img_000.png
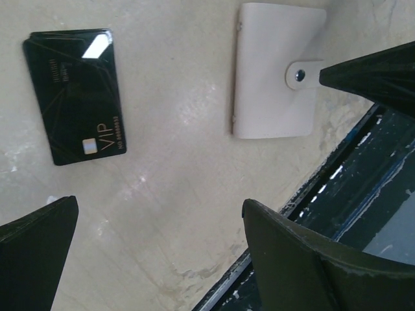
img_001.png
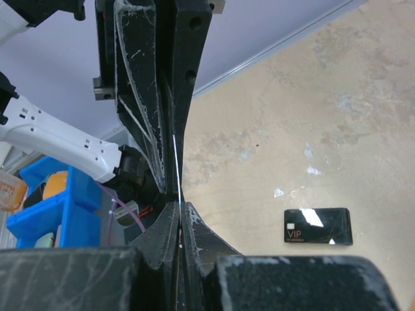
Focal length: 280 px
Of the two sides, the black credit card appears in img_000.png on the left.
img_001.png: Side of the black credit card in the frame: right.
